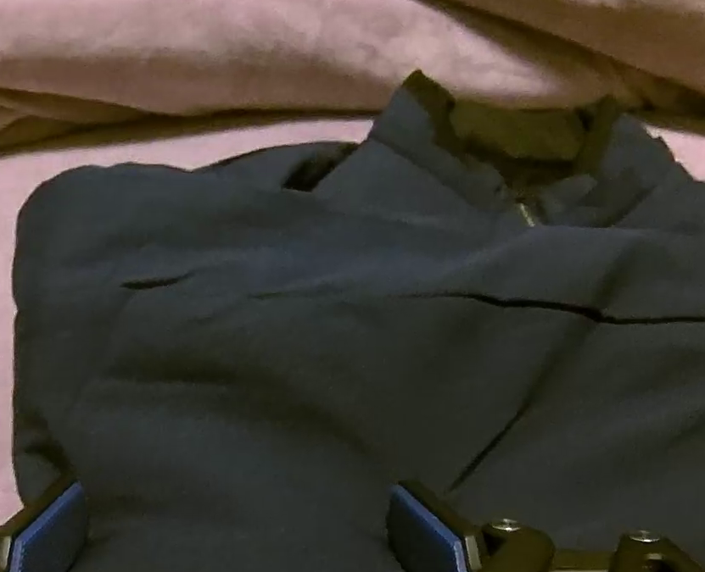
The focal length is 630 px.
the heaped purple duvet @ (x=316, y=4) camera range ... 441 mm
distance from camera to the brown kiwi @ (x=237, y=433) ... not in this picture
